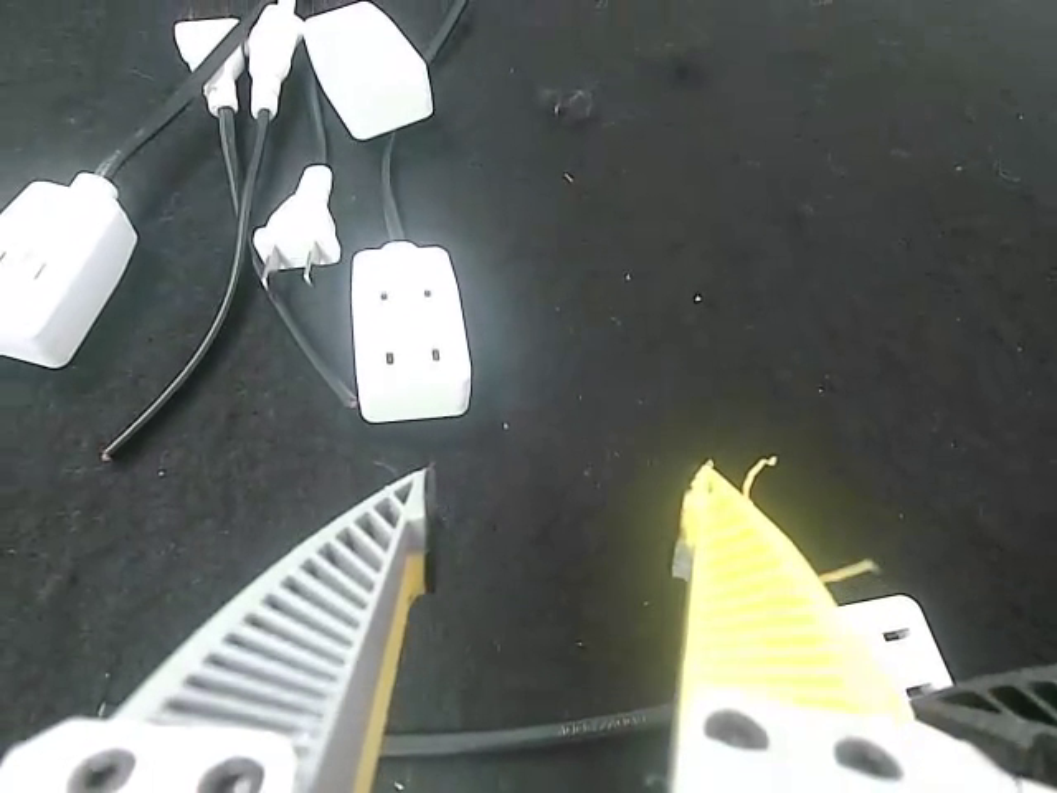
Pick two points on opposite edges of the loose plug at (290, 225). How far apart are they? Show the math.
Physical span ~ 2.5 cm
Endpoints: (254, 230), (335, 221)
Span in pixels = sqrt((335 - 254)**2 + (230 - 221)**2) = 81 px
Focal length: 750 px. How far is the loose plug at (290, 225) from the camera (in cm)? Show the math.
Distance from the camera = focal length * physical span / span in pixels = 750 * 2.5 / 81 = 23.1 cm
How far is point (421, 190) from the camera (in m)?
0.255
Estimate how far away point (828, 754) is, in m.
0.069
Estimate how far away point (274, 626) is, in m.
0.089
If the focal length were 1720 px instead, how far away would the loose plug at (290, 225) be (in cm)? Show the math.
Distance from the camera = focal length * physical span / span in pixels = 1720 * 2.5 / 81 = 53.1 cm
